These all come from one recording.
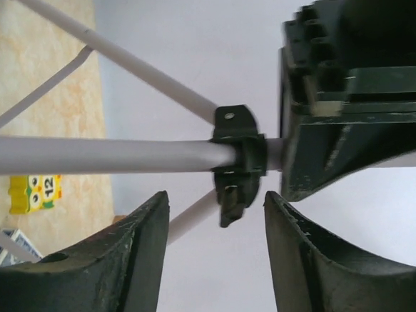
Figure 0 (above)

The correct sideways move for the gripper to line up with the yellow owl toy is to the left.
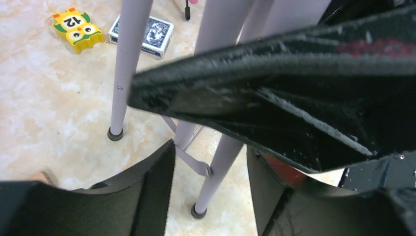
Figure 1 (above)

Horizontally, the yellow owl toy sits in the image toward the left.
